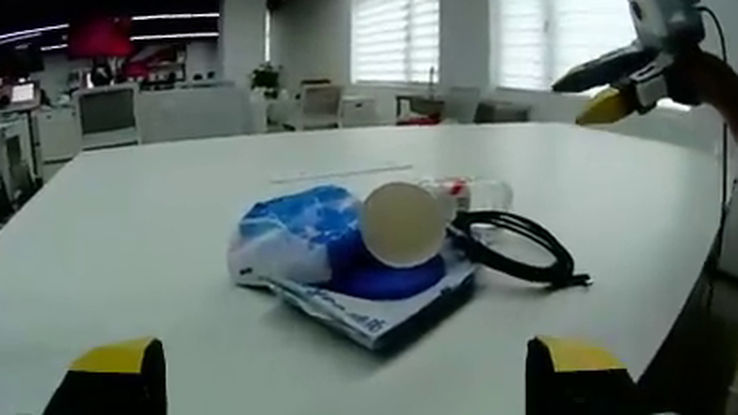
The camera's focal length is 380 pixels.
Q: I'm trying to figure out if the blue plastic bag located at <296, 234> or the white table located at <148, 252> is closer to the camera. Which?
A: the blue plastic bag
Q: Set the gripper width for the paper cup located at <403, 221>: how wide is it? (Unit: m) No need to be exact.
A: 0.07 meters
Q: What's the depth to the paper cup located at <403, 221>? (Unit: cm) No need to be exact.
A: 31 centimeters
